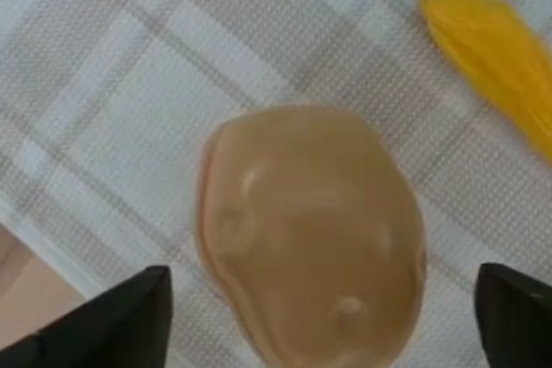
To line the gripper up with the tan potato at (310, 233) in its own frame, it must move 1.4 cm up.
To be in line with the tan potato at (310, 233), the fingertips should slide 0.1 cm to the left.
